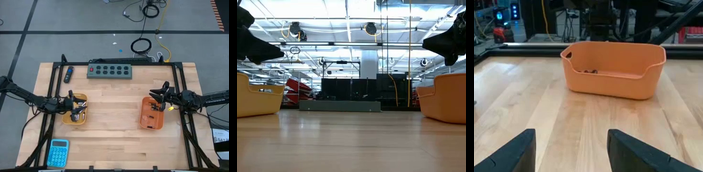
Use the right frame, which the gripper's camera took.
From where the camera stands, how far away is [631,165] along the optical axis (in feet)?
0.273

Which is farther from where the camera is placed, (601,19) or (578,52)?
(601,19)

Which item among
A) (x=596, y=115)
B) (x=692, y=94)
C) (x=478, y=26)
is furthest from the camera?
(x=478, y=26)

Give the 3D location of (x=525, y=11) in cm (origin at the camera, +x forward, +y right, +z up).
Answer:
(342.7, -97.3, 113.9)

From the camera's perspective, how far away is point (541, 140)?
0.336 meters

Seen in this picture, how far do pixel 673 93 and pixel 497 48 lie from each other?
559mm

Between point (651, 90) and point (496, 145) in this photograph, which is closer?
point (496, 145)

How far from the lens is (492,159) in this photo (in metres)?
0.067

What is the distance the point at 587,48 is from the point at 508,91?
8.21 inches

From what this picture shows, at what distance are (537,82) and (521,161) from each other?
0.474 meters

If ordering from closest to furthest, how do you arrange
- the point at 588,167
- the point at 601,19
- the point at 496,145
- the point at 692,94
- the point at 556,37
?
1. the point at 588,167
2. the point at 496,145
3. the point at 692,94
4. the point at 601,19
5. the point at 556,37

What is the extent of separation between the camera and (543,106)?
16.95 inches

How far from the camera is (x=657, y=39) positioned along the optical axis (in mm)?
674

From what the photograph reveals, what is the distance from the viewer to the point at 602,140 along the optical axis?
34.1cm

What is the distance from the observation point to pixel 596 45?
539mm

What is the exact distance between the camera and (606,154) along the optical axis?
1.034 ft

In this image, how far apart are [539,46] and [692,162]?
0.583m

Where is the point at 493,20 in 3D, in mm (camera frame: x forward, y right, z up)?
(4003, -1747, 1201)

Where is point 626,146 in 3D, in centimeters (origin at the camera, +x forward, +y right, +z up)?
(8.6, 1.4, -2.3)

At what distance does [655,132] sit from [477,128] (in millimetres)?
291

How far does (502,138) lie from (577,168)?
5.16 inches

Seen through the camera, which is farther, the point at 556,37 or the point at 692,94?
the point at 556,37

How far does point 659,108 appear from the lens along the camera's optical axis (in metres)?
0.435
